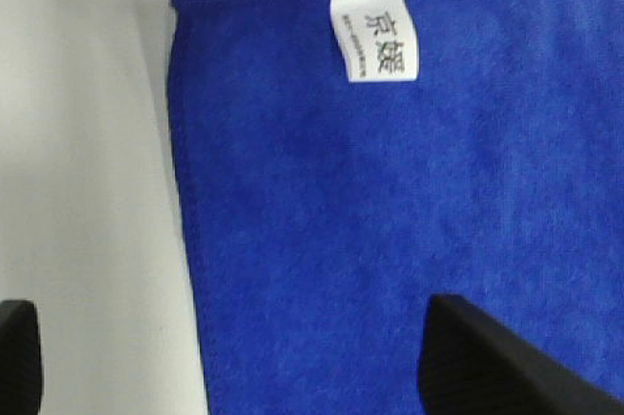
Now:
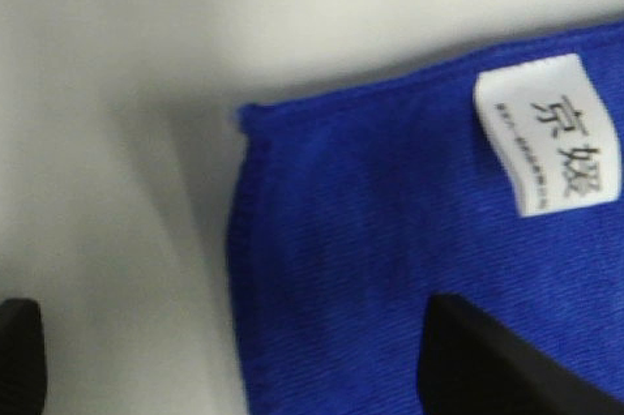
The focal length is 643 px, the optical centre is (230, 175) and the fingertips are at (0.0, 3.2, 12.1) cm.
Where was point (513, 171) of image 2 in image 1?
[346, 54]
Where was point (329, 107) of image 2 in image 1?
[231, 4]
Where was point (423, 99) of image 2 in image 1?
[296, 8]
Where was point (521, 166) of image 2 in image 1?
[351, 50]
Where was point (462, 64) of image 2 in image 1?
out of view
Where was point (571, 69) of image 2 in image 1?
out of view
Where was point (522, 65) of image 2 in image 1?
out of view
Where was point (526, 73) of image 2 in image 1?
out of view
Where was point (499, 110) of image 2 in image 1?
[344, 19]
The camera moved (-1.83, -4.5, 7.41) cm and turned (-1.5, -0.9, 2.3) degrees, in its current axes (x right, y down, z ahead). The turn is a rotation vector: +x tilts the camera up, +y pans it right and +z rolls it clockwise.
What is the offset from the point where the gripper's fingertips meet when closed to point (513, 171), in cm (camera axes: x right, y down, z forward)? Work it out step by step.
In image 1: (346, 54)
Lens distortion: small
With the camera's turn undone = (346, 54) rotated by (1.5, 0.9, -2.3) degrees = (352, 31)
Parallax in x = 352 - 513 = -161 px
Pixels from centre = 352 - 230 = 122 px
Depth = (focal length × move right - pixels from centre × move ahead) / parallax = (643 × (-1.83) - 122 × 7.41) / (-161) = (-1176.69 - 904.02) / (-161) = -2080.71 / (-161) = 12.9 cm
Right of the camera = (x - centre x) × depth / focal length = (513 - 230) × 12.9 / 643 = 5.7 cm
Down from the camera = (y - centre y) × depth / focal length = (171 - 175) × 12.9 / 643 = -0.1 cm
Offset = (right, down, depth) - fingertips = (5.7, -0.1, 12.9) - (0.0, 3.2, 12.1) = (5.7, -3.3, 0.8) cm
Between the fingers? no
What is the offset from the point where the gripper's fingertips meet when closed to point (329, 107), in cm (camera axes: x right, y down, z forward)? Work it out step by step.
In image 1: (231, 4)
Lens distortion: small
With the camera's turn undone = (231, 4) rotated by (1.5, 0.9, -2.3) degrees = (234, -14)
Parallax in y = -14 - 107 = -121 px
Pixels from centre = -14 - 175 = -189 px
Depth = (focal length × move down - pixels from centre × move ahead) / parallax = (643 × (-4.5) - (-189) × 7.41) / (-121) = (-2893.5 - (-1400.49)) / (-121) = -1493.01 / (-121) = 12.3 cm
Right of the camera = (x - centre x) × depth / focal length = (329 - 230) × 12.3 / 643 = 1.9 cm
Down from the camera = (y - centre y) × depth / focal length = (107 - 175) × 12.3 / 643 = -1.3 cm
Offset = (right, down, depth) - fingertips = (1.9, -1.3, 12.3) - (0.0, 3.2, 12.1) = (1.9, -4.5, 0.2) cm
Between the fingers? no
